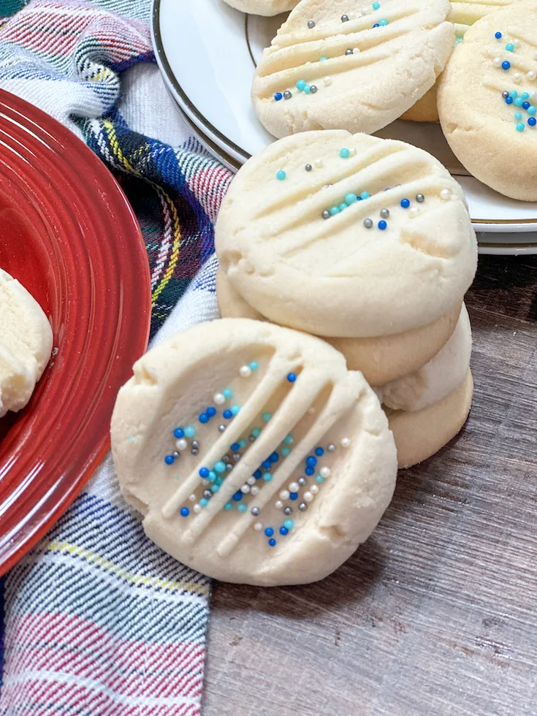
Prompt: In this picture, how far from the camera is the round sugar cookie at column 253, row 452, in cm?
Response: It's 24.5cm away.

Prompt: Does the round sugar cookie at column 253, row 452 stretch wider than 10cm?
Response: nope

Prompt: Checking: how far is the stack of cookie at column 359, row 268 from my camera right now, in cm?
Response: About 24.4cm.

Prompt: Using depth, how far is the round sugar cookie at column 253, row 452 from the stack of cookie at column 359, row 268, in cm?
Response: I'd say 4.5cm.

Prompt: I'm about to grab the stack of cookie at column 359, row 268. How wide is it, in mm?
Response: About 58mm across.

